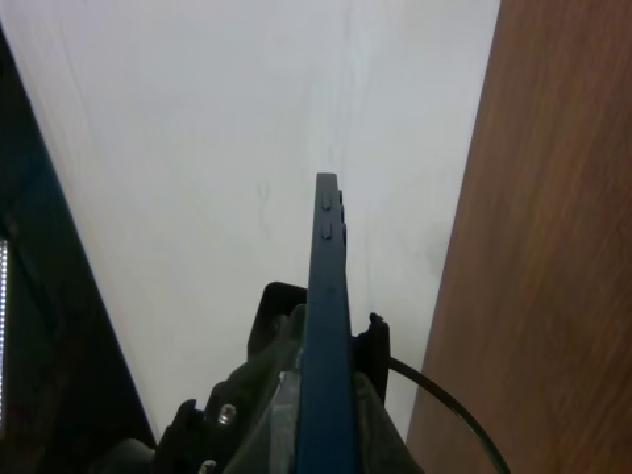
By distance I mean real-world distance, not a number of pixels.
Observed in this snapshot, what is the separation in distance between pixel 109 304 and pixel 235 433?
348 millimetres

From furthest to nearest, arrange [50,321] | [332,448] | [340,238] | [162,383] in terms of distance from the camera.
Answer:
[50,321]
[162,383]
[340,238]
[332,448]

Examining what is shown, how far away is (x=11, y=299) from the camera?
2.422 metres

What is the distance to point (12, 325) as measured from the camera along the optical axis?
7.975 feet

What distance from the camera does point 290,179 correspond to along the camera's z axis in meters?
0.398

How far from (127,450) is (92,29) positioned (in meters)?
0.283

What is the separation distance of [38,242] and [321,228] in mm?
2933

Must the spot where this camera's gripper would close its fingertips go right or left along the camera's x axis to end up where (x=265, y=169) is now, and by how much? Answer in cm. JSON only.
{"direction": "left", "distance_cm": 4.9}

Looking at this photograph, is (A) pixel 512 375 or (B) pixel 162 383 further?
(B) pixel 162 383

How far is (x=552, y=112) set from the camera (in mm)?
294

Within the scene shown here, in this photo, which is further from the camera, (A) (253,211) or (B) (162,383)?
(B) (162,383)

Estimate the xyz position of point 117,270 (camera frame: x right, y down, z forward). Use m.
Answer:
(-0.197, 0.033, 0.434)

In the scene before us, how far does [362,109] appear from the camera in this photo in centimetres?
36.9

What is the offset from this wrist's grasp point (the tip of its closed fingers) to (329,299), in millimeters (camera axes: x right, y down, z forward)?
(-1, -20, 7)

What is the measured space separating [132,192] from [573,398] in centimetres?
39.0

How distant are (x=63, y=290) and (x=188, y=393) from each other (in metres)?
2.613

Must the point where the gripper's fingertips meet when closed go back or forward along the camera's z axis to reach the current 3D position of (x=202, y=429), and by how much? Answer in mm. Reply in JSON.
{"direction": "forward", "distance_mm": 82}

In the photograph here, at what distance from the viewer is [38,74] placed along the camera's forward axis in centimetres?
32.7

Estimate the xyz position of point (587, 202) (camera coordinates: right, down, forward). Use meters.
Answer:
(0.176, -0.023, 0.266)

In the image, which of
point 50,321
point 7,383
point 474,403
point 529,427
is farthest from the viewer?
point 50,321

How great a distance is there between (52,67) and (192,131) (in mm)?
108

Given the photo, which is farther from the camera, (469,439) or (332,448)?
(469,439)

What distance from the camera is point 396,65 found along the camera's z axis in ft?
1.152

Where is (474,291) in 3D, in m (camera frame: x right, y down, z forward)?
(0.165, 0.056, 0.435)

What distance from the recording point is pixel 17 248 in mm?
2453

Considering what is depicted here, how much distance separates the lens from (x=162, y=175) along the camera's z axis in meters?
0.382

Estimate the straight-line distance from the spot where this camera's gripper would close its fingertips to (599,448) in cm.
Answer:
27.0
